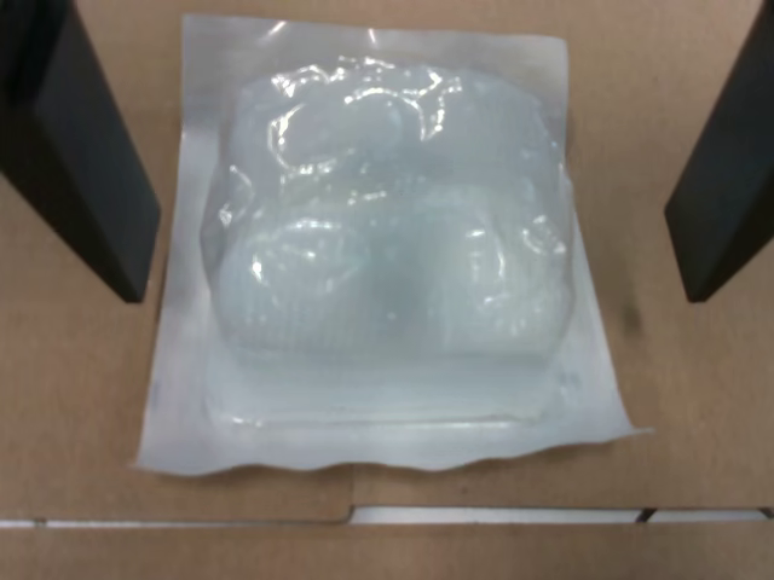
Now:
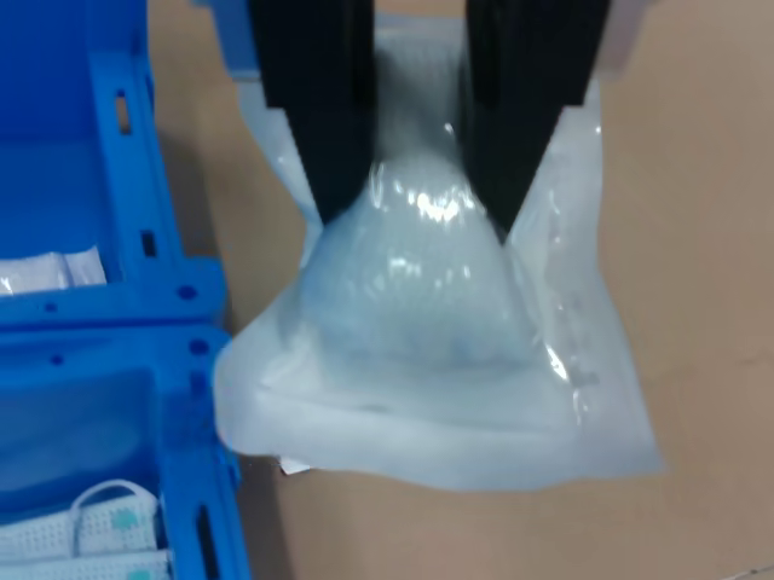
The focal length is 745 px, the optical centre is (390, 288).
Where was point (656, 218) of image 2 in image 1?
out of view
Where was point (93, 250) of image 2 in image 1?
out of view
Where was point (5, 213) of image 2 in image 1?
out of view
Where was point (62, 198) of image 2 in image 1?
out of view
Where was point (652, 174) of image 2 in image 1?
out of view
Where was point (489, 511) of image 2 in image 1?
out of view
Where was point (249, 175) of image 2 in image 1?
out of view
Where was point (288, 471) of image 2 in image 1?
out of view
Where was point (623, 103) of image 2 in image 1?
out of view
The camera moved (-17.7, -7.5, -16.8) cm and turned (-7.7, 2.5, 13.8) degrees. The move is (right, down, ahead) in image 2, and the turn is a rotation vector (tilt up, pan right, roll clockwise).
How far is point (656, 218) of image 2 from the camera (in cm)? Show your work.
In image 1: out of view, so can't triangulate
Depth by eye ≈ 33.1 cm
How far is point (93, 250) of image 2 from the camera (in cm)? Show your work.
In image 1: out of view, so can't triangulate
Depth by eye ≈ 31.2 cm
